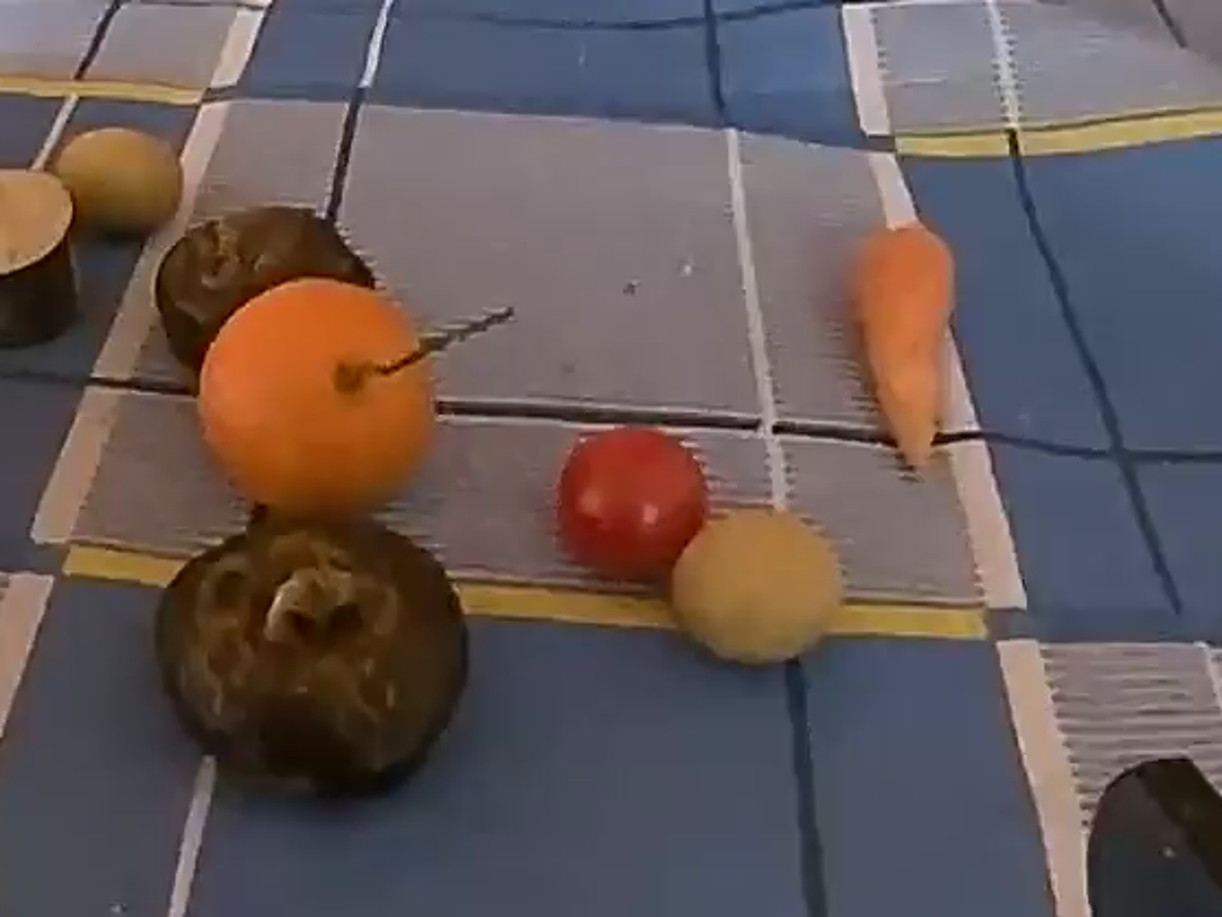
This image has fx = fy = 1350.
Camera distance of the dark round fruit located at column 312, row 650? (in inches) Answer: 7
What's the depth of the carrot located at column 909, row 264 in this frame? (in inches) Answer: 11
gripper aperture needed for the dark round fruit located at column 312, row 650? (in inches) Answer: 2
How much distance lies between the dark round fruit located at column 312, row 650 and the carrot located at column 909, row 264, point to point? (in inches) Answer: 6
How wide is the red tomato located at column 628, row 481, so I know how far to open the claw? (in inches) Answer: 1
Camera-to-red tomato located at column 628, row 481 range? (in inches) Answer: 9
